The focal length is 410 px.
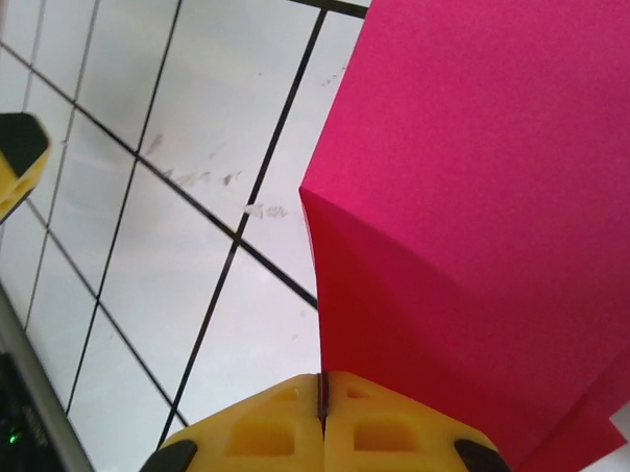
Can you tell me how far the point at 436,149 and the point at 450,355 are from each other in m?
0.058

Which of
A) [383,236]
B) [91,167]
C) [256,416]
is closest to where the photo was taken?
[256,416]

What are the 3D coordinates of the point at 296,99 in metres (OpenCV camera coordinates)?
(-0.007, -0.054, 0.162)

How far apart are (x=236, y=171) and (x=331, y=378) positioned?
12.2cm

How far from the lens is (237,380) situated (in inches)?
7.14

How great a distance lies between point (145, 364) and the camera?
230 millimetres

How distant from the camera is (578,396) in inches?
3.73

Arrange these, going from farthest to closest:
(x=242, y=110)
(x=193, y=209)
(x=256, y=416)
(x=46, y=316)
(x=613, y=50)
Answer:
(x=46, y=316), (x=193, y=209), (x=242, y=110), (x=613, y=50), (x=256, y=416)

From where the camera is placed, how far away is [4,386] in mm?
349

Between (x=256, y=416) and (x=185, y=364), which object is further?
(x=185, y=364)

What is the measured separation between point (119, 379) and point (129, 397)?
1.5 centimetres

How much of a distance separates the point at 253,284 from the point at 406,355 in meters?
0.078

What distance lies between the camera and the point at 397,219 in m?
0.123

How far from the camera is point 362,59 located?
5.28 inches

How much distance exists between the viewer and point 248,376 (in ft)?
0.579

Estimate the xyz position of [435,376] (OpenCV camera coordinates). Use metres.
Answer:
(0.034, 0.040, 0.115)

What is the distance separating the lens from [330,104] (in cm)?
15.3

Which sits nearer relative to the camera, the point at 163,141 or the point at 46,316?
the point at 163,141

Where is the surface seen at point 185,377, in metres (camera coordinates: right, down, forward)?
(-0.066, 0.072, 0.206)

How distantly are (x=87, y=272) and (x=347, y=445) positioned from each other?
0.269m

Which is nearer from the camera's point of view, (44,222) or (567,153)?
(567,153)

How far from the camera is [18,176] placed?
0.178 metres

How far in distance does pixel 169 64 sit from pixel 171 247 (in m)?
0.097
